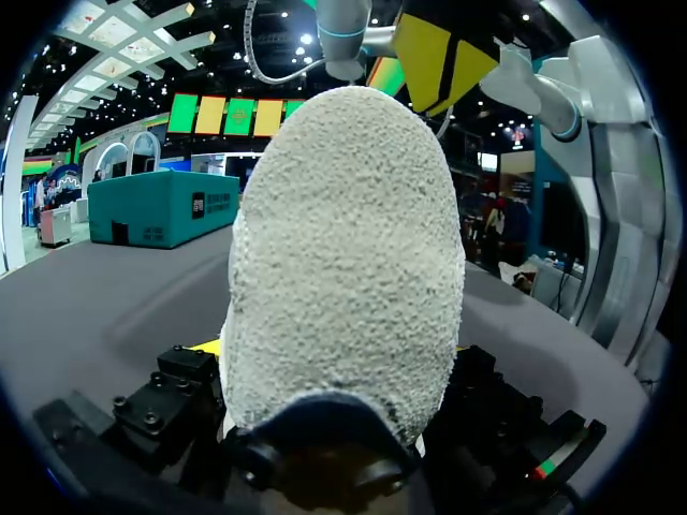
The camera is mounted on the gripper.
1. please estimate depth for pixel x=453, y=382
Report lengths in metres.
0.062 metres
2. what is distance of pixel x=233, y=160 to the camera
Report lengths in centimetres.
487.9 centimetres
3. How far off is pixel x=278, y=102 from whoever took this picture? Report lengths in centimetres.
475.5 centimetres
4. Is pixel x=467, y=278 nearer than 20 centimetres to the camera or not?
no
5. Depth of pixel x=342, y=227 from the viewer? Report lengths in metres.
0.050 metres
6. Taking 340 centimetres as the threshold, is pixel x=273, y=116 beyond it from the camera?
yes
